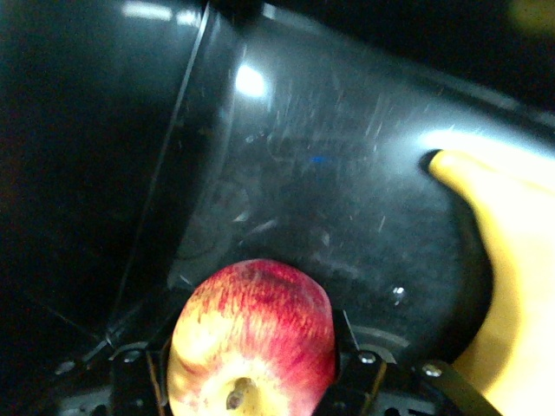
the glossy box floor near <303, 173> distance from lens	17.5 cm
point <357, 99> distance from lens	16.4 cm
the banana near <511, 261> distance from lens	14.4 cm
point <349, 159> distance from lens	17.0 cm
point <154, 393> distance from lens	9.0 cm
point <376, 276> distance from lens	17.9 cm
